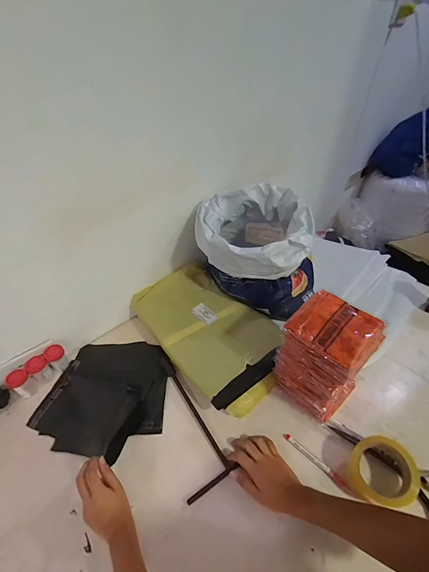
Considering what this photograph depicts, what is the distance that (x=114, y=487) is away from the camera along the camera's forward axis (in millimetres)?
465

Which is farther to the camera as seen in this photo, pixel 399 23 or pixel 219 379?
pixel 399 23

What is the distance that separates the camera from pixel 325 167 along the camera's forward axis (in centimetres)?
141.4

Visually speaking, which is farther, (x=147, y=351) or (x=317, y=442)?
(x=147, y=351)

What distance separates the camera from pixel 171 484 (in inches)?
20.57

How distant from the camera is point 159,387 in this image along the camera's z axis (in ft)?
2.18

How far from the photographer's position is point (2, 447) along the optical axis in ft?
1.93

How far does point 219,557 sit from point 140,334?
51.3 cm

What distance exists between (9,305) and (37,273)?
10.9 cm

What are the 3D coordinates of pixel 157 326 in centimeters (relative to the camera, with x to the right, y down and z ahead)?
(-15.0, 10.6, 72.6)

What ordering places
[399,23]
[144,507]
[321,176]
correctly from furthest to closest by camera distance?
[321,176]
[399,23]
[144,507]

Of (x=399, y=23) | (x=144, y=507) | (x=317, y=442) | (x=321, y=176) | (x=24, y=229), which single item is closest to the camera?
(x=144, y=507)

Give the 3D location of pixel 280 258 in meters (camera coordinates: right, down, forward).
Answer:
(0.150, -0.062, 0.627)

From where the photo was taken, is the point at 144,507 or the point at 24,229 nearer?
the point at 144,507

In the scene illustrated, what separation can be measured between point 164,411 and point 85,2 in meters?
0.82

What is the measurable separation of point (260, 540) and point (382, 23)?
1552 mm

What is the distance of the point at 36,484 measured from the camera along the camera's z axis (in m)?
0.53

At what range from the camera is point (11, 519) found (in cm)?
49.8

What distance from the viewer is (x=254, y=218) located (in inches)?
33.73

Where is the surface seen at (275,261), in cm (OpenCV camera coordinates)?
(13.9, -5.6, 62.4)

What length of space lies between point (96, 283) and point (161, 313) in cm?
19.0

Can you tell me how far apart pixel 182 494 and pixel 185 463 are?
0.05m

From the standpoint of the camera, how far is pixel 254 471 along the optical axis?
0.50 metres
